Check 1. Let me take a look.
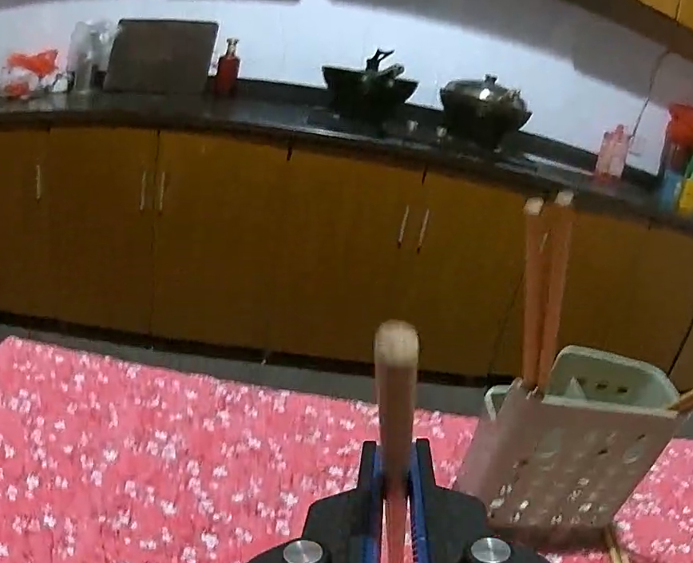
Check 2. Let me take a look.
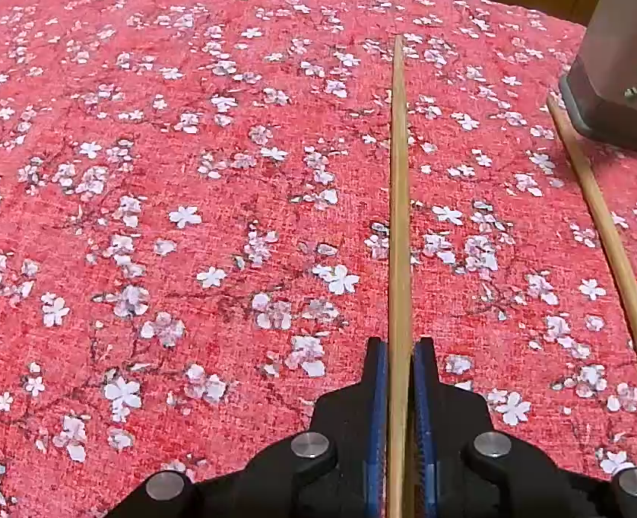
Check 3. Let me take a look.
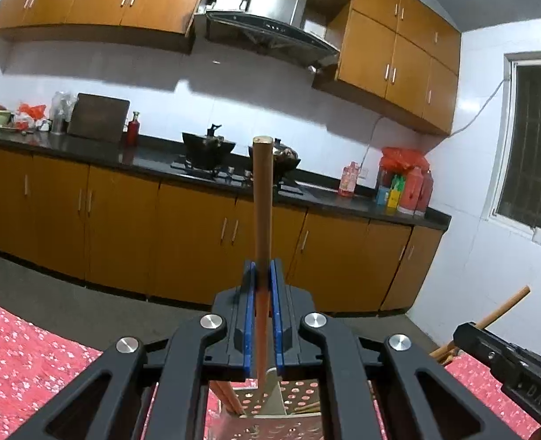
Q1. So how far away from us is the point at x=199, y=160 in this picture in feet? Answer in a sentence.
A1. I'd say 4.7 feet.

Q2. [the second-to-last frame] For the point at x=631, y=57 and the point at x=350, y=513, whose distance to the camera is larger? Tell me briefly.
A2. the point at x=631, y=57

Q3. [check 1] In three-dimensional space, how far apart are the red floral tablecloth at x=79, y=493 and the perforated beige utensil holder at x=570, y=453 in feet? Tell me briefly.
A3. 1.1 feet

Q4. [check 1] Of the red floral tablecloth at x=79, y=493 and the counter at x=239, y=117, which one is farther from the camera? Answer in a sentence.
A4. The counter is further away.

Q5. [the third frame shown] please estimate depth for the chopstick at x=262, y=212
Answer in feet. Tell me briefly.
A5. About 0.3 feet from the camera.

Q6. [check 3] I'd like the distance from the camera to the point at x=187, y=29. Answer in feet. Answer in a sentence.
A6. The depth is 3.8 feet.

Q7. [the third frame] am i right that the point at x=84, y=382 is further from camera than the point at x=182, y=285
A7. No.

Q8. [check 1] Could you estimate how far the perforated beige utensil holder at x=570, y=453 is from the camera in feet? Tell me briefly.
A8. About 0.9 feet.

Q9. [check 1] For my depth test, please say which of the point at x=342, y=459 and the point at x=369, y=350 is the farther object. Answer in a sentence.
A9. The point at x=369, y=350 is farther.

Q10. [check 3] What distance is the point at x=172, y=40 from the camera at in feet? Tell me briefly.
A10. Maybe 4.2 feet.

